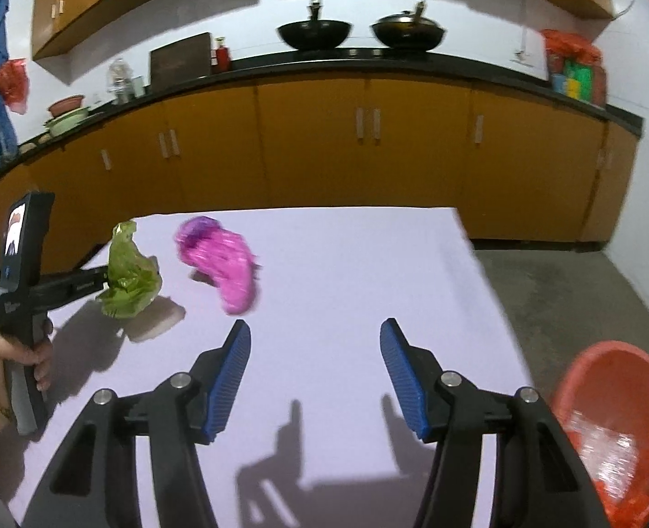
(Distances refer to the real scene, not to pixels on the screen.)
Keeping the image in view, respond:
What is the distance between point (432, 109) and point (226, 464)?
3.389ft

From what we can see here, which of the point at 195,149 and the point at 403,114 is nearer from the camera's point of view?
the point at 403,114

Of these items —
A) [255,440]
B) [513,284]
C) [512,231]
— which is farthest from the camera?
[512,231]

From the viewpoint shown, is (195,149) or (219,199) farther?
(219,199)

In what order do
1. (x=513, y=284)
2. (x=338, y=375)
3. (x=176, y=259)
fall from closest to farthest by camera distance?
(x=338, y=375), (x=176, y=259), (x=513, y=284)

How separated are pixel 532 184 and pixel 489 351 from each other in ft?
3.623

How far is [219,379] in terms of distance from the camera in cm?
7.6

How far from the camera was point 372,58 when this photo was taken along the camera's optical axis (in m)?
0.726

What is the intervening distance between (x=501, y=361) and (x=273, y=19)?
162.3cm

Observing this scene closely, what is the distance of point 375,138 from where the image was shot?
0.895 m

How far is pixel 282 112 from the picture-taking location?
0.857 meters

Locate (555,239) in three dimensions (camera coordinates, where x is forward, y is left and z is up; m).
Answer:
(1.051, -1.166, 0.114)

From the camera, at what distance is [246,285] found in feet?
0.840

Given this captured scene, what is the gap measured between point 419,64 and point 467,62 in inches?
28.40

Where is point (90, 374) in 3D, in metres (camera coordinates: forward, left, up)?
(0.191, 0.233, -0.113)

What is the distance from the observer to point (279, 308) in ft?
0.885

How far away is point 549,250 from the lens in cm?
110.6

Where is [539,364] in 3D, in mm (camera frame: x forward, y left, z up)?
(680, -707, -334)

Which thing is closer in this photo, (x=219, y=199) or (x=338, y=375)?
(x=338, y=375)

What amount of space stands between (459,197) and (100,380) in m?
1.163

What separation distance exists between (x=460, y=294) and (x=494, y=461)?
0.556 feet

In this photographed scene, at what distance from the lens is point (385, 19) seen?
788 millimetres

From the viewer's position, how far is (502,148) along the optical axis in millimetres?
849
